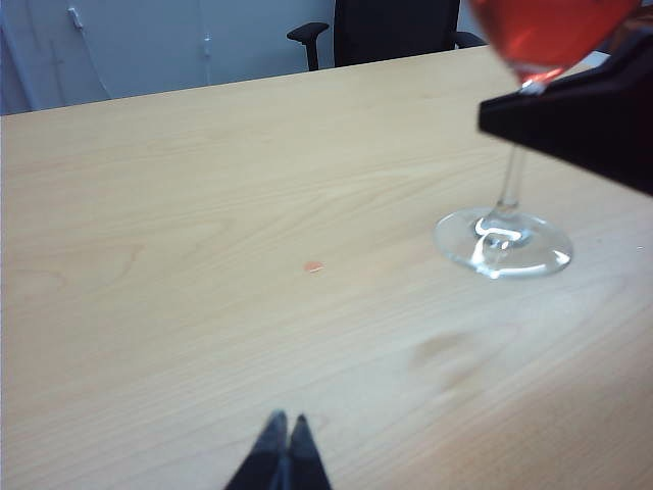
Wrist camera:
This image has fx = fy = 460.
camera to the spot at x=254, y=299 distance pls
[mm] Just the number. 315
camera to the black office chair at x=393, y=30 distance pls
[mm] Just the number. 1874
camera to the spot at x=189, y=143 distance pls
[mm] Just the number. 530
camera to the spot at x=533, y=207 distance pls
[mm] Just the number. 420
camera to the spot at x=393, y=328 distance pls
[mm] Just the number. 294
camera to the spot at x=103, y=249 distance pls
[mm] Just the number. 361
